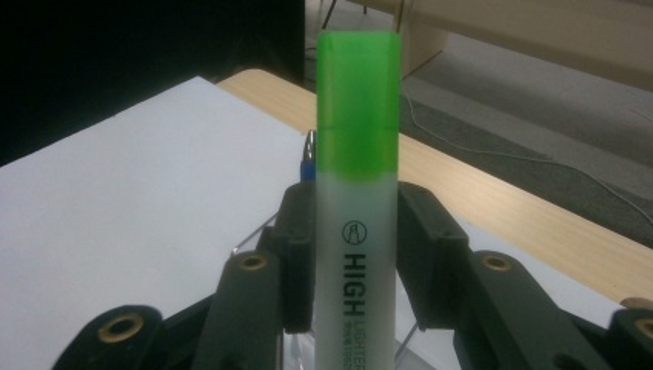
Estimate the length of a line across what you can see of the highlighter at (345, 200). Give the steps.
Real size ≈ 1.9 cm
Edges: (316, 200), (396, 201)
Size in the image = sqrt((396 - 316)^2 + (201 - 200)^2) = 80 px
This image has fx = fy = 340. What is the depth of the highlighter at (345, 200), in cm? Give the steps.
Depth = focal length * real size / size in the image = 340 * 1.9 / 80 = 8.1 cm
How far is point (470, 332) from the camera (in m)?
0.063
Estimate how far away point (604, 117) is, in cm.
164.0
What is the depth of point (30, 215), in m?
0.301
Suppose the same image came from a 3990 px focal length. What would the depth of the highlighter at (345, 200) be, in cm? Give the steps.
Depth = focal length * real size / size in the image = 3990 * 1.9 / 80 = 94.8 cm
